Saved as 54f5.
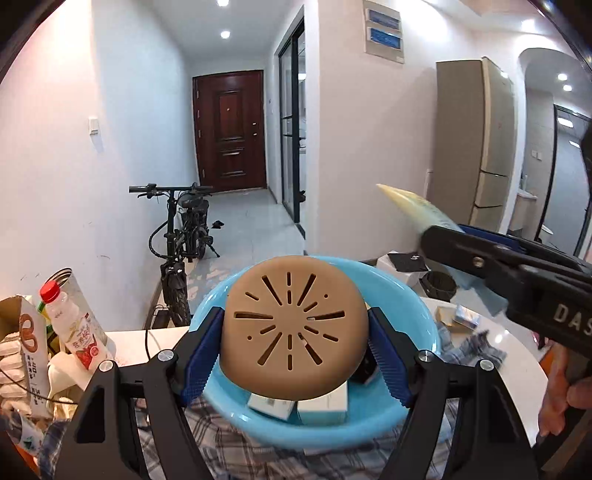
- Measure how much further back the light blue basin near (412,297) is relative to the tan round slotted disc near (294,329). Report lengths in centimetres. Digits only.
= 18.4
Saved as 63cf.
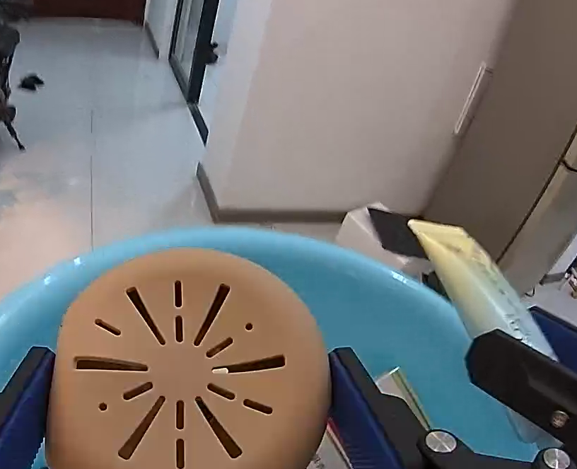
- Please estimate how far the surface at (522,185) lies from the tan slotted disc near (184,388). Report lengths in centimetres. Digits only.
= 164.4
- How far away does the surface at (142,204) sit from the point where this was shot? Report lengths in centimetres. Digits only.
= 155.1
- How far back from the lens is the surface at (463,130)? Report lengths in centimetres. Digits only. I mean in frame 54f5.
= 106.7
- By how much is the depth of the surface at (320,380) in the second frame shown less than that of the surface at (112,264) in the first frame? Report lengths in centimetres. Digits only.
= 81.8
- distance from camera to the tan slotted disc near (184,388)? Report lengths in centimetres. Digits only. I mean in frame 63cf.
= 10.0
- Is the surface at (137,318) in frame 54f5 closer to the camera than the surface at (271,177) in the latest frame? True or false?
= true
